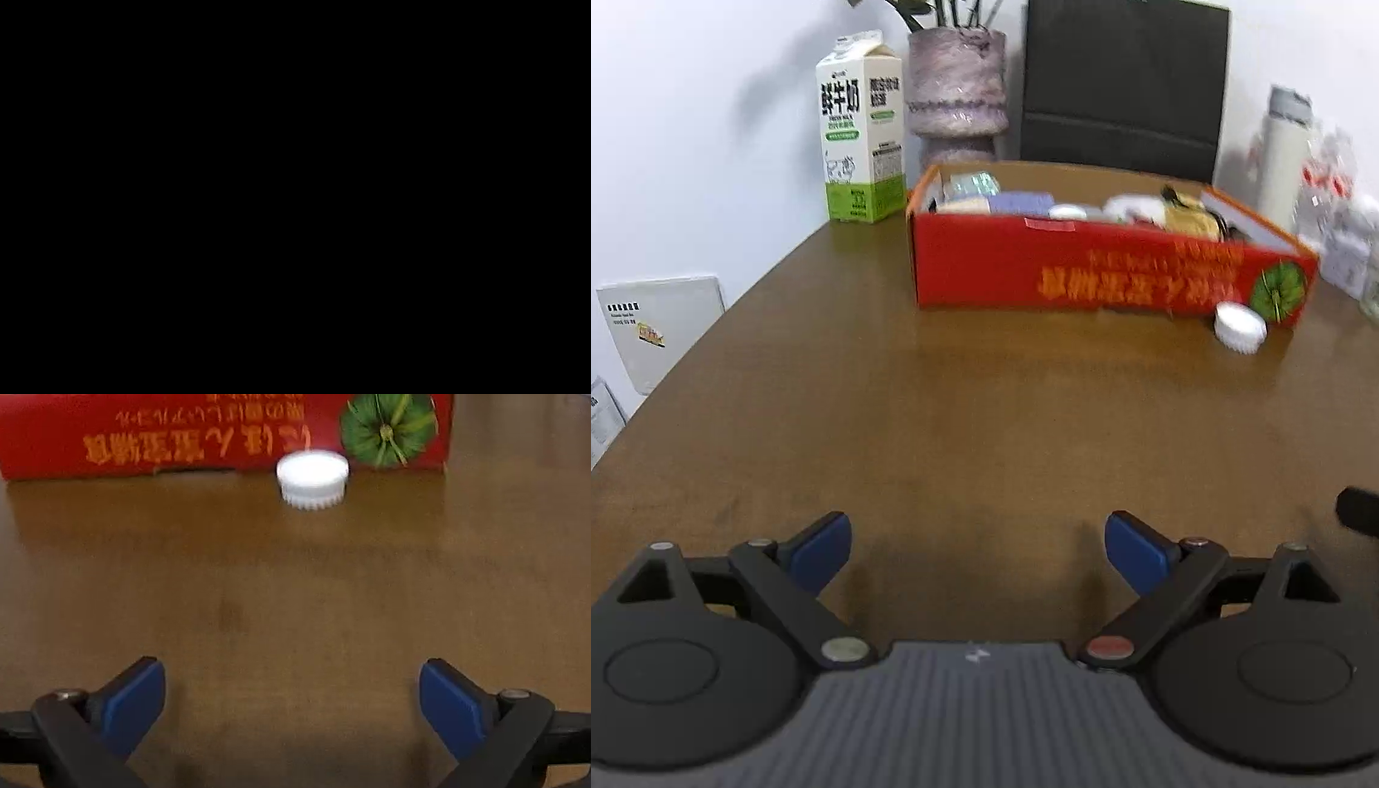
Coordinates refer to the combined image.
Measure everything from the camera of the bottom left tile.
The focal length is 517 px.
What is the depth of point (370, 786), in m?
0.147
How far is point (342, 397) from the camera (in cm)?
28.4
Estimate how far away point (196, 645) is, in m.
0.203
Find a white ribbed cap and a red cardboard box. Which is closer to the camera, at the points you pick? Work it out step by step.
White ribbed cap: at (312, 477), depth ≈ 28.0 cm
Red cardboard box: at (182, 433), depth ≈ 30.8 cm
Depths: 28.0 < 30.8
Closer: white ribbed cap
